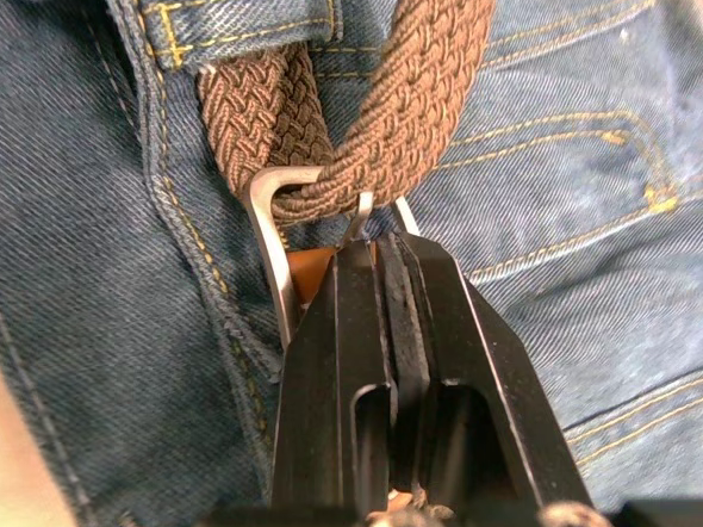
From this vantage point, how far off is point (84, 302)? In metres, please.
0.09

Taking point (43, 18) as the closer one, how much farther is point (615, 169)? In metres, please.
0.06

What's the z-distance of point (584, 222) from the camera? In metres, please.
0.15

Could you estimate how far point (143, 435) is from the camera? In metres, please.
0.09

